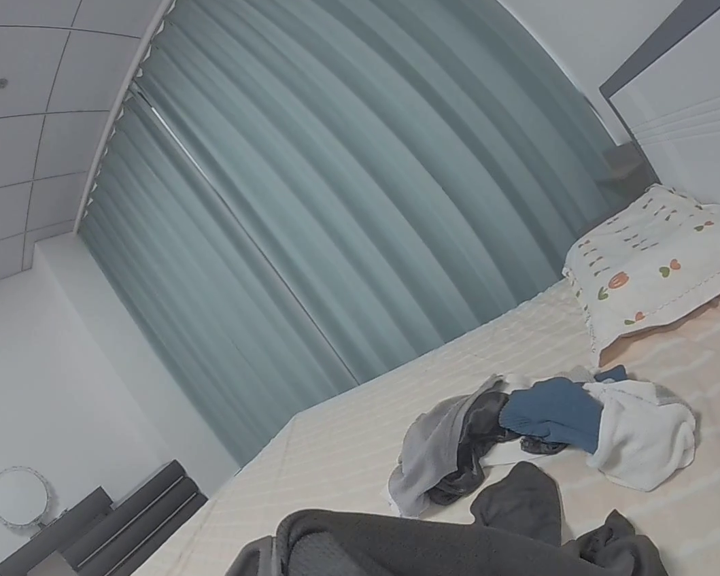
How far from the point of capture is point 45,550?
1.283 metres

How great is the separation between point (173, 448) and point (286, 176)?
2293 mm

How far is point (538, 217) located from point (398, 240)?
2.081 feet

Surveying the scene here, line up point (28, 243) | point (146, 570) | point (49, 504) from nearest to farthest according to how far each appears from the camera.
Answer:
1. point (146, 570)
2. point (49, 504)
3. point (28, 243)

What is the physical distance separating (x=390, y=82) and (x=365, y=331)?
4.033 feet

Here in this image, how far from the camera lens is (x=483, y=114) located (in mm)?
1452

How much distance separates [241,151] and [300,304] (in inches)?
37.12

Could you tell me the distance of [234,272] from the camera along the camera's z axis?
2.168 meters

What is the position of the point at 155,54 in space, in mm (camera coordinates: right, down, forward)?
(-1226, -1609, 1898)

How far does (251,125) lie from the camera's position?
1.830m

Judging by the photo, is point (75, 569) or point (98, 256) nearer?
point (75, 569)

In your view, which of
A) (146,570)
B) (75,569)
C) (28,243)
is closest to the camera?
(146,570)

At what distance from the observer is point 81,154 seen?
2165mm

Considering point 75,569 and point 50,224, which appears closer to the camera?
point 75,569

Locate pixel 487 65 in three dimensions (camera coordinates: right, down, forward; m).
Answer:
(0.559, -0.927, 1.387)

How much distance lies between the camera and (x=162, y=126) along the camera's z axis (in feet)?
6.706

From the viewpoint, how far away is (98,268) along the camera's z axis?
2734 mm

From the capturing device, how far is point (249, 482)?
1.239m

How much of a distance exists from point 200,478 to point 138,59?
10.677 ft

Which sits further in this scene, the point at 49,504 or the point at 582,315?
the point at 49,504

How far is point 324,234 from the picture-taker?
1.868 m

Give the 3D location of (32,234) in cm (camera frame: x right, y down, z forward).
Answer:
(-279.4, -62.5, 227.3)

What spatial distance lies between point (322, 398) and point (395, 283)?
914 mm
